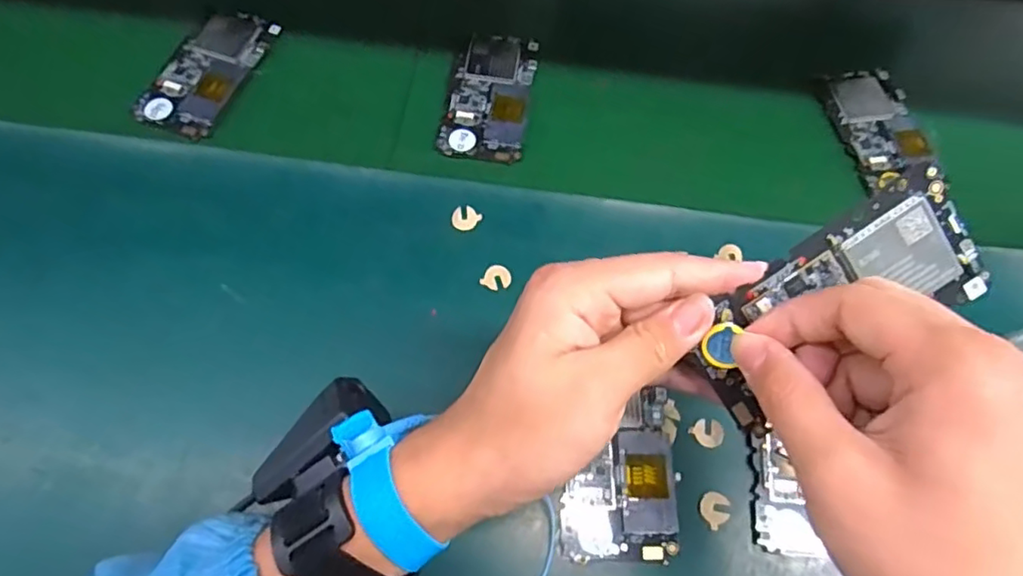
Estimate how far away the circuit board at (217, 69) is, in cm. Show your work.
Edge pixels: (247, 13), (165, 129)
Physical size ≈ 11.3 cm
Apparent size = √((247 - 165)² + (129 - 13)²) = 142 px
Focal length ≈ 600 px
Depth = focal length · physical size / apparent size = 600 · 11.3 / 142 = 47.7 cm
